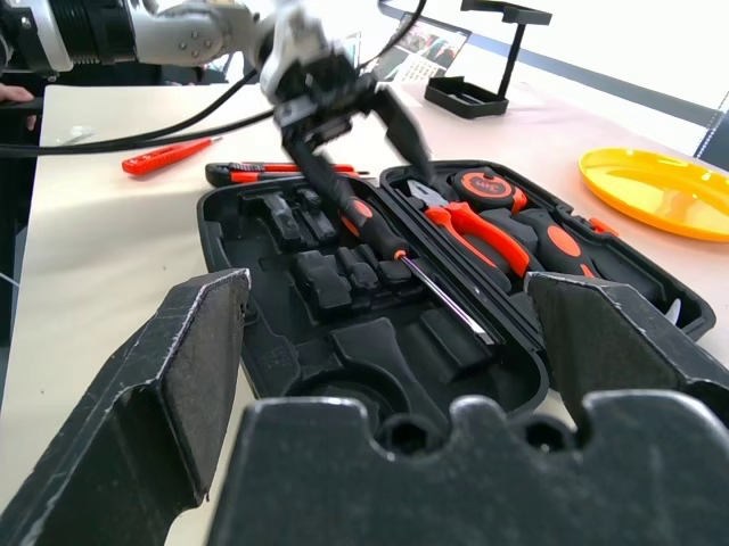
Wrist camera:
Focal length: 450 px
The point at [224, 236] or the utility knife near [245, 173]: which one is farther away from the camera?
The utility knife near [245, 173]

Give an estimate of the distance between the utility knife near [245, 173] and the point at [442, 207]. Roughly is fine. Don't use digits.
Seventeen centimetres

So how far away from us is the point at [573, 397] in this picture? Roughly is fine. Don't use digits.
Eight centimetres

